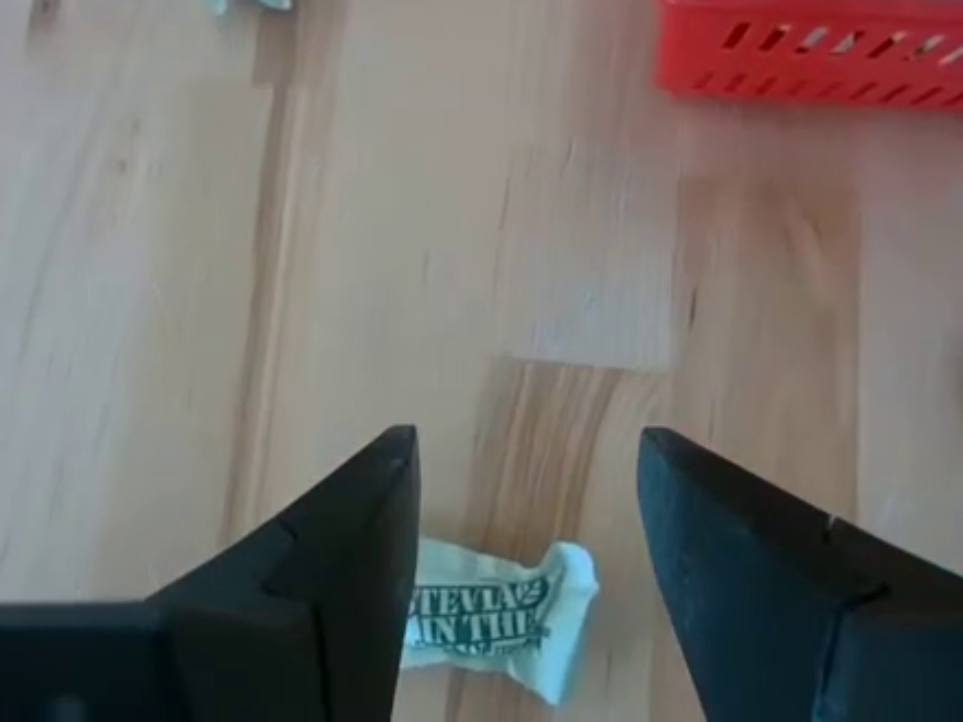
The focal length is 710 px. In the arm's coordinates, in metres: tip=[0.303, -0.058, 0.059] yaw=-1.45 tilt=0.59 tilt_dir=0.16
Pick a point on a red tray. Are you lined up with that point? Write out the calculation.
Red tray: at (931, 53)
Going straight down, the gripper lands at: (518, 475)
Error right in the image ≈ 0.079 m
Error up in the image ≈ 0.077 m
Image right, in the arm's axes = (cos(yaw), sin(yaw)) = (cos(-1.45), sin(-1.45)) = (0.121, -0.993)
Image up, in the arm's axes = (-sin(yaw), cos(yaw)) = (0.993, 0.121)
Move = error right * image right + error up * image up = 0.079 * (0.121, -0.993) + 0.077 * (0.993, 0.121) = (0.086, -0.069) m
Goal = tip + move = (0.303, -0.058) + (0.086, -0.069) = (0.389, -0.127) m
Length of the move = sqrt(0.086^2 + (-0.069)^2) = 0.110 m
Lined up (within 0.02 m)? 0.110 >= 0.02, so no
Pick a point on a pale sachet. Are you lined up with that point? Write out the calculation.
Pale sachet: at (496, 613)
Going straight down, the gripper lands at: (518, 475)
Error right in the image ≈ -0.005 m
Error up in the image ≈ -0.029 m
Image right, in the arm's axes = (cos(yaw), sin(yaw)) = (cos(-1.45), sin(-1.45)) = (0.121, -0.993)
Image up, in the arm's axes = (-sin(yaw), cos(yaw)) = (0.993, 0.121)
Move = error right * image right + error up * image up = -0.005 * (0.121, -0.993) + (-0.029) * (0.993, 0.121) = (-0.029, 0.001) m
Goal = tip + move = (0.303, -0.058) + (-0.029, 0.001) = (0.274, -0.057) m
Length of the move = sqrt((-0.029)^2 + 0.001^2) = 0.029 m
Lined up (within 0.02 m)? 0.029 >= 0.02, so no
